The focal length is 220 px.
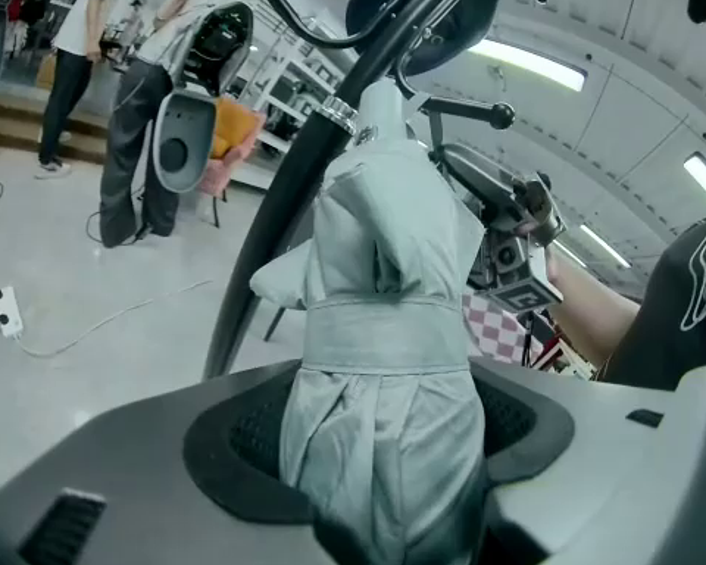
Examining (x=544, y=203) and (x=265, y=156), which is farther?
(x=265, y=156)

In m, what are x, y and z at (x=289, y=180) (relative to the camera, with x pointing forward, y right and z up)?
(0.207, -0.067, 0.101)

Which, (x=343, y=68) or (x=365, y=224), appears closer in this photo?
(x=365, y=224)

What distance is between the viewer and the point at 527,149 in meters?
2.352

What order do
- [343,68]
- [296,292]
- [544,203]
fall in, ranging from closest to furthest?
[296,292] < [544,203] < [343,68]

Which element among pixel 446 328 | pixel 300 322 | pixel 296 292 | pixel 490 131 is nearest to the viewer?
pixel 446 328

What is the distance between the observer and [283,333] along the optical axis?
1.239 m

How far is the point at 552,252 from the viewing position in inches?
7.41

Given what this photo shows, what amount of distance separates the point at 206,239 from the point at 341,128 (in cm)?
156.2

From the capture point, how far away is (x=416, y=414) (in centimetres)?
7.6

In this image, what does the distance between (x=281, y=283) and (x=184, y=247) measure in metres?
1.509

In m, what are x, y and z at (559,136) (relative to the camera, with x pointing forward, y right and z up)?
(1.737, 2.632, 1.813)

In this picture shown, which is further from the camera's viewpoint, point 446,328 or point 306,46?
point 306,46

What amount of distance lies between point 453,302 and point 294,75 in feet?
8.898

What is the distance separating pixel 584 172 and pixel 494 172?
347.6cm

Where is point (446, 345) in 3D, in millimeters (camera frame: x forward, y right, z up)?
(87, 38, -27)

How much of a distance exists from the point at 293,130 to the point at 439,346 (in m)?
3.368

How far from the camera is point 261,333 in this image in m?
1.153

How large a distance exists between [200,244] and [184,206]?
1.526 ft

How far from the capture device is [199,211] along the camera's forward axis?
4.964 feet

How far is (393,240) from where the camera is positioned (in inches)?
3.33

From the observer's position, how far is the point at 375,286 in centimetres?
9.2

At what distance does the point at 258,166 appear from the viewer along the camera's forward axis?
2.518 metres
